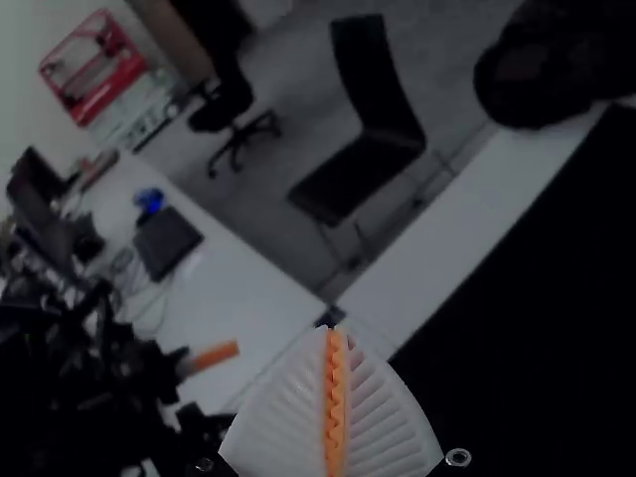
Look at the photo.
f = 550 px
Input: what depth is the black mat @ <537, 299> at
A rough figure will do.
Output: It's 2 ft away.
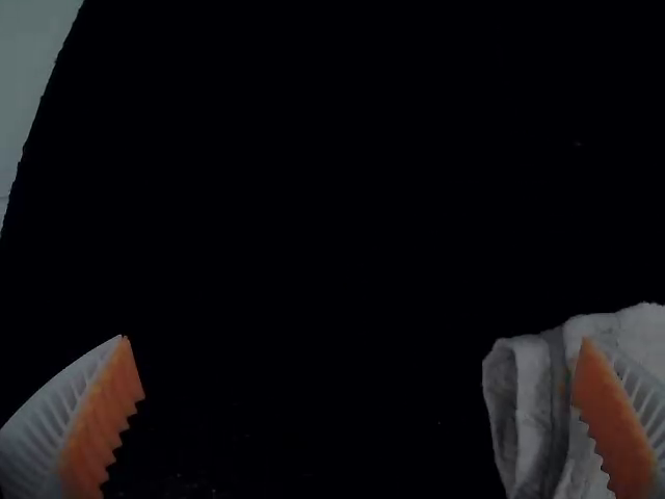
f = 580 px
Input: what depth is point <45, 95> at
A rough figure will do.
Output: It's 1 ft away.
